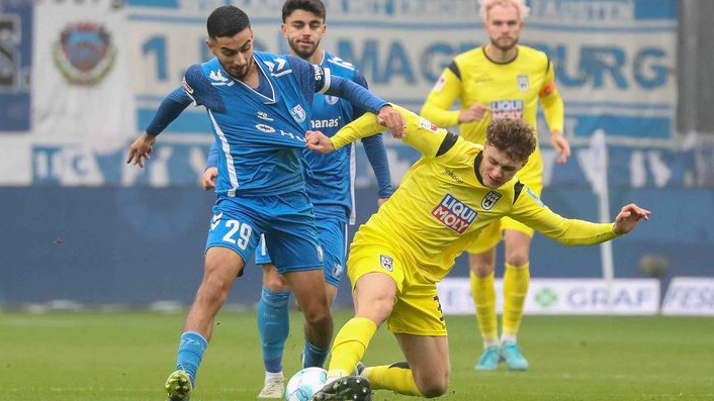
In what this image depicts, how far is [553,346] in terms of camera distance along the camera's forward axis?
2857 cm

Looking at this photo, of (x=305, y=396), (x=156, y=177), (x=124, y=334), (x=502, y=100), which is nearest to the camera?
(x=305, y=396)

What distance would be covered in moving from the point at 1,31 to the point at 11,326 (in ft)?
29.4

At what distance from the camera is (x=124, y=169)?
40.7 metres

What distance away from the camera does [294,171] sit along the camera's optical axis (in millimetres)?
16407

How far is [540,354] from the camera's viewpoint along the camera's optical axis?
88.1 feet

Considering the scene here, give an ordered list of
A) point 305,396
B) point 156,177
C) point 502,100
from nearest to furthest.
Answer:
point 305,396 → point 502,100 → point 156,177

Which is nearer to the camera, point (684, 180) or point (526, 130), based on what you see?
point (526, 130)

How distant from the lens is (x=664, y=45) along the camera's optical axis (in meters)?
43.9

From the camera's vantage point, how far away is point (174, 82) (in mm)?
42193

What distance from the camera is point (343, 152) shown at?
1909cm

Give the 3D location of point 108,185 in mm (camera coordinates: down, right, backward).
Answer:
(-191, -3129, -38409)

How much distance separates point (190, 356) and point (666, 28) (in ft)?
97.0

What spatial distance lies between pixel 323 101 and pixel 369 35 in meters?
24.0

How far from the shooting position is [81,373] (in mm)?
22202

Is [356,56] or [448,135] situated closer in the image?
[448,135]

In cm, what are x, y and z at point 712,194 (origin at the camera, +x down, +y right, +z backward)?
(-8, 454, -3893)

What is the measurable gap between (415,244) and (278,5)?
25744mm

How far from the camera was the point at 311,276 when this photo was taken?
16.4m

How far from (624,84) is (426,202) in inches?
1081

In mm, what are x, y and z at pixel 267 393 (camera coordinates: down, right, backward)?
(1179, -547, -18607)

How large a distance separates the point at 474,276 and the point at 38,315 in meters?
13.4
